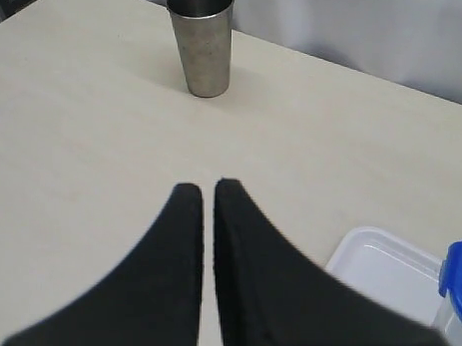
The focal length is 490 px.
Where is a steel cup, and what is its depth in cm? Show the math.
Pixel: (203, 37)
Opposite edges: (176, 39), (231, 39)
Size in pixels = 231 − 176 = 55 px
Real size ≈ 7.4 cm
Depth = focal length × real size / size in pixels = 490 × 7.4 / 55 = 65.9 cm
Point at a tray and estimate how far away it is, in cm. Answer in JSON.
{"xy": [379, 267], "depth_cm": 50.2}
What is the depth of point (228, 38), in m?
0.662
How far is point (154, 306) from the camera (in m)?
0.064
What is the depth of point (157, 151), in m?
0.650
